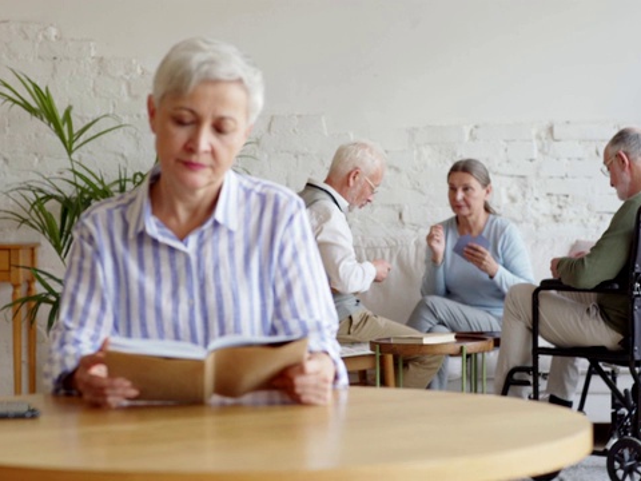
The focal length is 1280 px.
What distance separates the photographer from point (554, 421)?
5.45 feet

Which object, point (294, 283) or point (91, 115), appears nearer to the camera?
point (294, 283)

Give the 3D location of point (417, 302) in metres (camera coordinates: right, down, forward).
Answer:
(0.44, 0.28, 5.84)

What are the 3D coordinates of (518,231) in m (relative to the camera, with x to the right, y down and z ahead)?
(0.89, -0.04, 5.79)

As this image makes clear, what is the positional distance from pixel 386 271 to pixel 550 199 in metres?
1.53

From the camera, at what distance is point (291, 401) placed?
185cm

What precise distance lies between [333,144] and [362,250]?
0.54m

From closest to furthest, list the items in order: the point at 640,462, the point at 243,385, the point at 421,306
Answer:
the point at 243,385, the point at 640,462, the point at 421,306

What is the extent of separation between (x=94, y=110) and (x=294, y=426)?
477 cm

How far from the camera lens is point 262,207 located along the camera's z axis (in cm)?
203

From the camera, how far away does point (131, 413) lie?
1751 mm

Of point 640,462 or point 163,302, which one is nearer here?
point 163,302

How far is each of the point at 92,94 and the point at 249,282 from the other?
437cm

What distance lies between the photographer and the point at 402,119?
245 inches

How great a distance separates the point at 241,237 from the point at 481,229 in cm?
374

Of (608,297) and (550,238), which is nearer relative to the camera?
(608,297)

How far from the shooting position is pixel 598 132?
20.3ft

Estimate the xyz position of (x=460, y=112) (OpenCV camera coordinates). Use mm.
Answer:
(674, -616, 6208)

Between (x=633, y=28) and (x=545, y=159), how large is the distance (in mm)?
759

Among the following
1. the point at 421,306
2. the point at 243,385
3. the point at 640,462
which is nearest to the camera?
the point at 243,385

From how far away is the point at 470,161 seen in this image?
5619mm

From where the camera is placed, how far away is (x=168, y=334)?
6.56 ft

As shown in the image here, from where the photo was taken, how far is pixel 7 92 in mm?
6161
